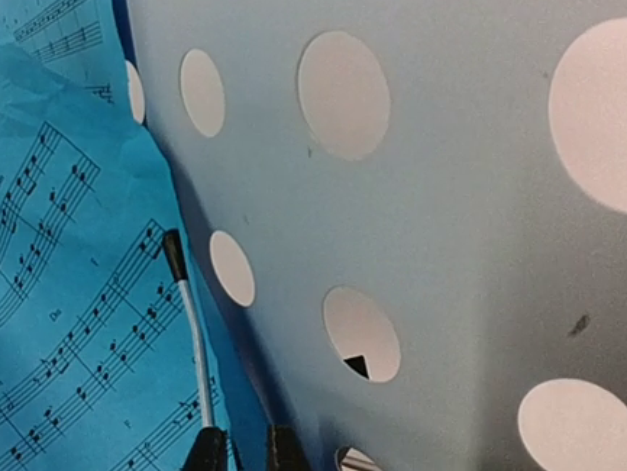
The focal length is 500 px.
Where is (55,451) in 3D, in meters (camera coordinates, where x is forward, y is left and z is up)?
(0.122, 0.072, -0.065)

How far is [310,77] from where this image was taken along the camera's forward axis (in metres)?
0.077

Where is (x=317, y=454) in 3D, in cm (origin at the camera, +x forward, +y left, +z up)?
(12.0, -0.2, -5.6)

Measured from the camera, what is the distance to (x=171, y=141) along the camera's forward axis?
12.3 centimetres

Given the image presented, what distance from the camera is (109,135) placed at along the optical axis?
134 millimetres

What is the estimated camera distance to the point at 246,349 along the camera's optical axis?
0.425 feet

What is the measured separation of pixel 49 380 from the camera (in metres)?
0.130

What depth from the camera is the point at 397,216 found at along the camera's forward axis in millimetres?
73

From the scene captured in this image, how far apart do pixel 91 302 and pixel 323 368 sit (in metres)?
0.074

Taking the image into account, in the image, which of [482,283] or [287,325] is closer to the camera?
[482,283]

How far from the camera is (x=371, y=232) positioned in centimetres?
7.9

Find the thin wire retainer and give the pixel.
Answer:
(197, 341)

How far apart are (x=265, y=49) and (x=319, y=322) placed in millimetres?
53

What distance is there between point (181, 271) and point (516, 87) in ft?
0.338

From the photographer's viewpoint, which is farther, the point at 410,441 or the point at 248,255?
the point at 248,255

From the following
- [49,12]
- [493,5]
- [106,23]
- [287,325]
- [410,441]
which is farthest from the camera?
[49,12]

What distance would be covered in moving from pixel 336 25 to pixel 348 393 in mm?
70

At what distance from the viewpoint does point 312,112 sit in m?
0.080
